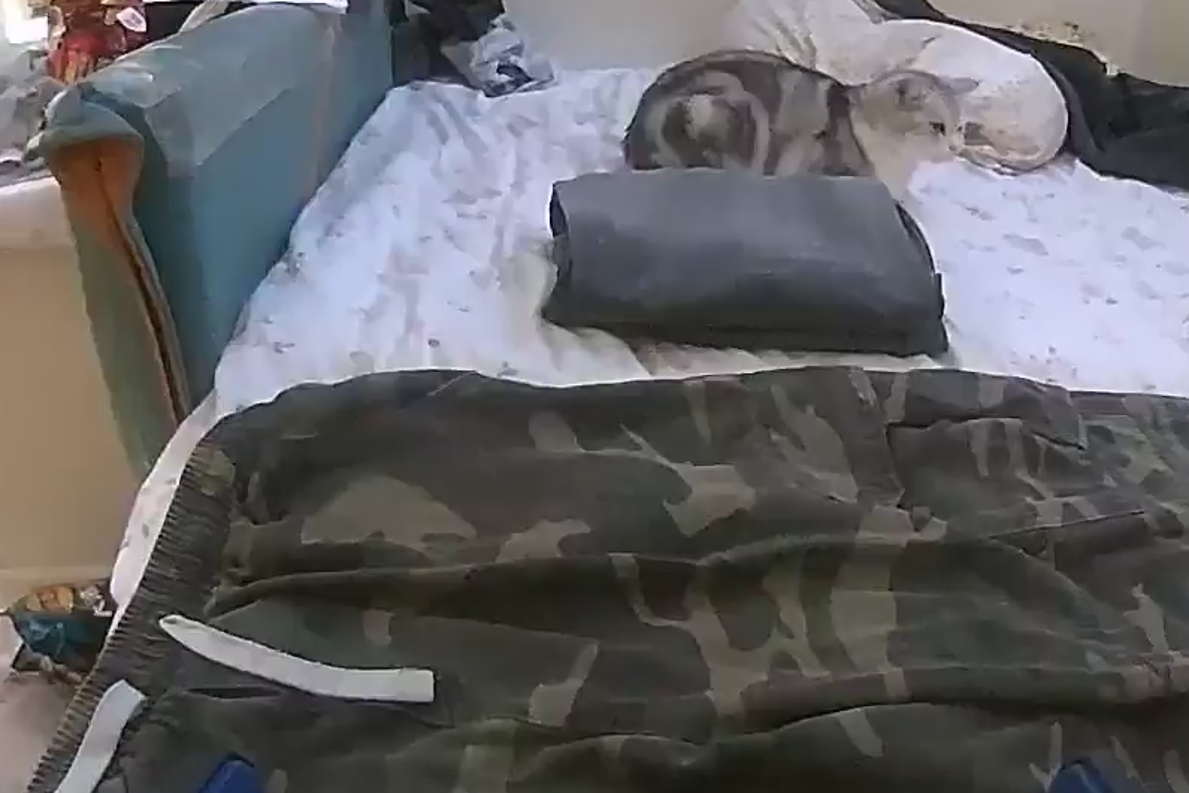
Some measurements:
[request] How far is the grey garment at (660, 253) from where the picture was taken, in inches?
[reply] Roughly 24.2 in.
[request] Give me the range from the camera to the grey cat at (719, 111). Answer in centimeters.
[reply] The depth is 89.0 cm.
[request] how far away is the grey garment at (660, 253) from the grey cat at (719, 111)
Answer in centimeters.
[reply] About 36.5 cm, straight-line.
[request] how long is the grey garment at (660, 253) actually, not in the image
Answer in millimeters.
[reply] Best guess, 272 mm.
